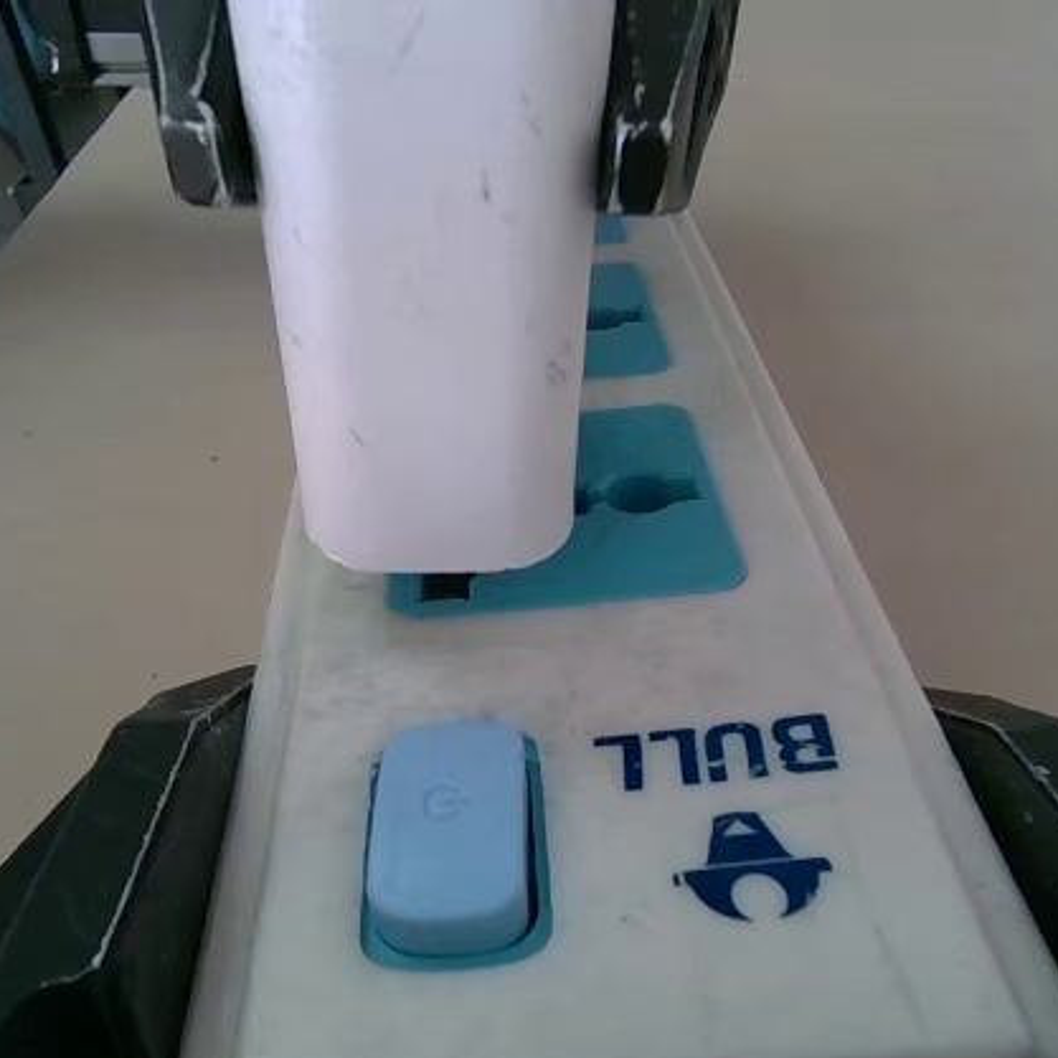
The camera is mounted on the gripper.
width (the blue switch)	0.011 m
the blue switch maximum length	0.017 m
the charger depth from viewpoint	0.068 m
